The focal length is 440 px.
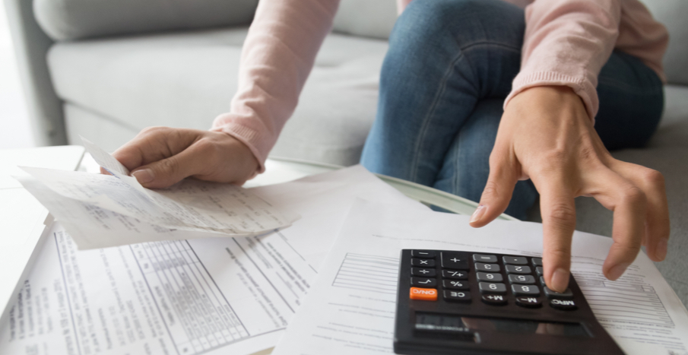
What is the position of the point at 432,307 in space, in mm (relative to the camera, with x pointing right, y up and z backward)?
(50, -72, -242)

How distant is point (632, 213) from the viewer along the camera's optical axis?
0.26 m

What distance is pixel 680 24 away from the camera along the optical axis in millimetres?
924

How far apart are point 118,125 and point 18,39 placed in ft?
1.24

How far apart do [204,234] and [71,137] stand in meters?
1.30

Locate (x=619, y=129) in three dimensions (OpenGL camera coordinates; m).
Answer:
(0.39, 0.07, -0.61)

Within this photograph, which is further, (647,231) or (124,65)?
(124,65)

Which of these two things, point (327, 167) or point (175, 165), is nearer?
point (175, 165)

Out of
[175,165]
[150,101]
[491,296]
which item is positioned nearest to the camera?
[491,296]

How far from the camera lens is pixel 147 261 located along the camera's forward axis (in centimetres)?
31

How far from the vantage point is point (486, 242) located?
33 cm

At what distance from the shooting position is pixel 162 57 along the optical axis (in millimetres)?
1084

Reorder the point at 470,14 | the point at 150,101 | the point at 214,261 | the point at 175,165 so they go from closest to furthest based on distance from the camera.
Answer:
the point at 214,261 → the point at 175,165 → the point at 470,14 → the point at 150,101

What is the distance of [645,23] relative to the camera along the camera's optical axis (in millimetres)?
680

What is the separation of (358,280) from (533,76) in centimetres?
25

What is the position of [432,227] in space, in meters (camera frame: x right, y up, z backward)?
(0.07, -0.04, -0.35)

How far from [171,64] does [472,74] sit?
761 millimetres

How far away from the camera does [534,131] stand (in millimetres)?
335

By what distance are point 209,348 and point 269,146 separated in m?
0.29

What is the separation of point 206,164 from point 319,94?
452 millimetres

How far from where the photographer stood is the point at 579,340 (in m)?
0.21

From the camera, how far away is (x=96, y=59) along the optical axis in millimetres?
1164
